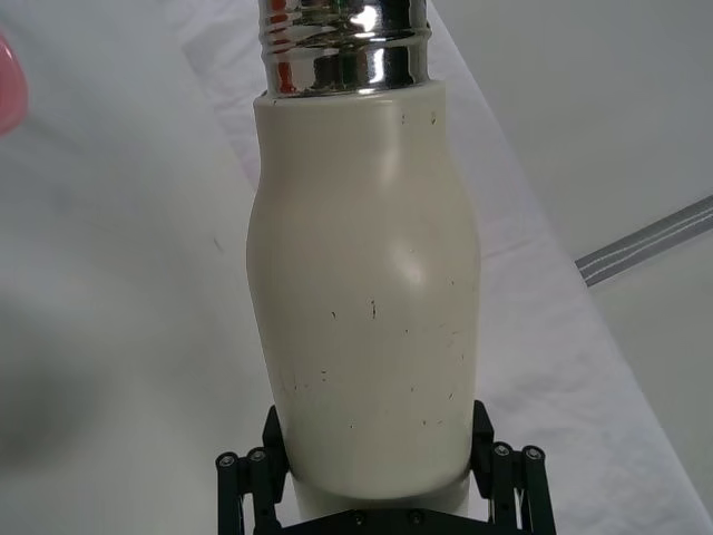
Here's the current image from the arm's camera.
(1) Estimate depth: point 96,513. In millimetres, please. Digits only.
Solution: 174
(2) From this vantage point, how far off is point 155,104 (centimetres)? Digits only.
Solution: 42
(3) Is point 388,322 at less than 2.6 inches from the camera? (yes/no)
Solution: no
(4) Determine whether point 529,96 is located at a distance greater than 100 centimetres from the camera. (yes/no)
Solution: no
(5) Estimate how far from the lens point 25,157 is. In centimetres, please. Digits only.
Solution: 23
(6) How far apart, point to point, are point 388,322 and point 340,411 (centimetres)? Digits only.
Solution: 3
